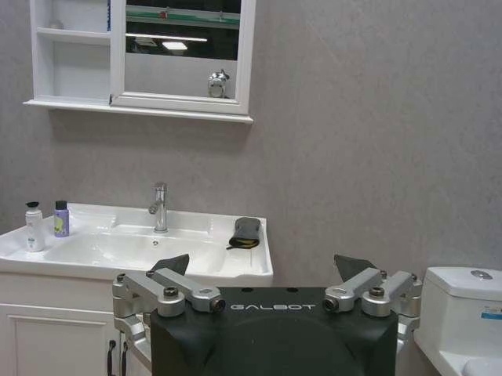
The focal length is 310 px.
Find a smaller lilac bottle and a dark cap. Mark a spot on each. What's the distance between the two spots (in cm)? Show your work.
Smaller lilac bottle: pixel (62, 220), depth: about 98.4 cm
Dark cap: pixel (32, 204), depth: about 83.5 cm
Offset across the image: about 5.8 cm
Depth offset = 98.4 - 83.5 = 14.9 cm
Straight-line distance = sqrt(offset across the image^2 + depth offset^2) = sqrt(5.8^2 + 14.9^2) = 16.0 cm
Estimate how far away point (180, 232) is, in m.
1.14
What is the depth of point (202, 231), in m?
1.15
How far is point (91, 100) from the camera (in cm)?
107.0
